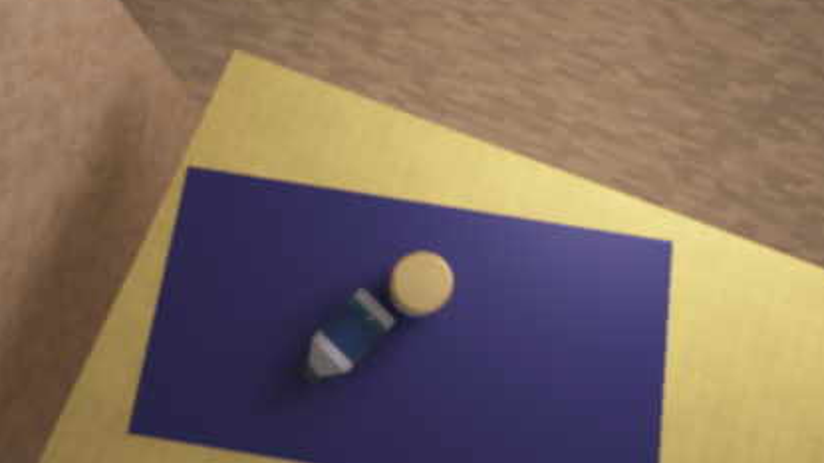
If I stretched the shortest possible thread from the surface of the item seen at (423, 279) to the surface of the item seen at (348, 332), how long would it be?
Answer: 1.6 cm.
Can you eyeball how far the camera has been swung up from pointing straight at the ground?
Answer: 10°.
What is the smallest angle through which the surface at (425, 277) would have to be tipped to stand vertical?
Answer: 90°.
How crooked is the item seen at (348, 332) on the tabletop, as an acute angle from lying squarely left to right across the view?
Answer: 46°.
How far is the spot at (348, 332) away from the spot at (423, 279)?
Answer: 12.1 cm.
